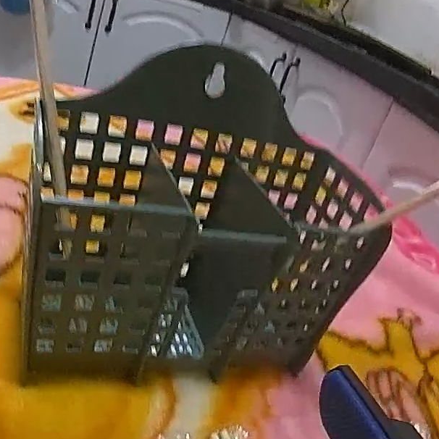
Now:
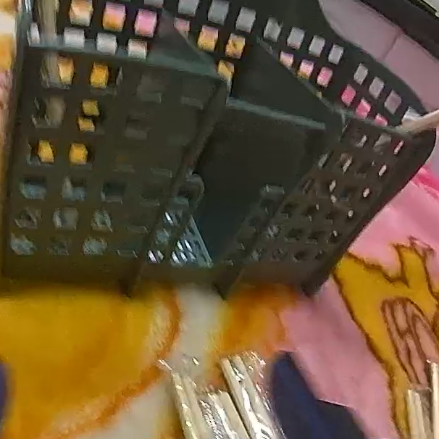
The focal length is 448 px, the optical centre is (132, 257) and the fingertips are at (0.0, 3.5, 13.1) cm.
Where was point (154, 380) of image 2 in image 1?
out of view
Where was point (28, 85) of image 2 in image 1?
[44, 231]
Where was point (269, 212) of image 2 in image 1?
[246, 311]
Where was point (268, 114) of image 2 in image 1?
[235, 236]
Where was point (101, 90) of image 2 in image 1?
[99, 232]
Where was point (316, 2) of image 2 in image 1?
[286, 119]
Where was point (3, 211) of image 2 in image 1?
[28, 321]
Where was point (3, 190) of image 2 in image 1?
[27, 305]
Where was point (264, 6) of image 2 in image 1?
[239, 130]
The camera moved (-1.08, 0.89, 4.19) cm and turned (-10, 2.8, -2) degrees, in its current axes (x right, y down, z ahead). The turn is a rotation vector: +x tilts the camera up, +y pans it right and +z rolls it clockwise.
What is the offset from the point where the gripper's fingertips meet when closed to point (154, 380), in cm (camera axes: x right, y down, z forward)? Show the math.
Same point in image 1: out of view, so can't triangulate
Depth by eye ≈ 17.1 cm
Right of the camera = (x - centre x) * depth / focal length = (154 - 132) * 17.1 / 448 = 0.8 cm
Down from the camera = (y - centre y) * depth / focal length = (380 - 257) * 17.1 / 448 = 4.7 cm
Offset = (right, down, depth) - fingertips = (0.8, 4.7, 17.1) - (0.0, 3.5, 13.1) = (0.8, 1.2, 4.0) cm
Would the fingertips close on that exact spot? no
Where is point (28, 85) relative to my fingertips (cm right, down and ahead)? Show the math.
Same point in image 1: (44, 231)
Lens distortion: too large to triangulate
Depth by eye ≈ 11.5 cm
Right of the camera ≈ -2.9 cm
Down from the camera ≈ -4.8 cm
Offset = (right, down, depth) - fingertips = (-2.9, -4.8, 11.5) - (0.0, 3.5, 13.1) = (-2.9, -8.3, -1.6) cm
Would the fingertips close on that exact spot? no
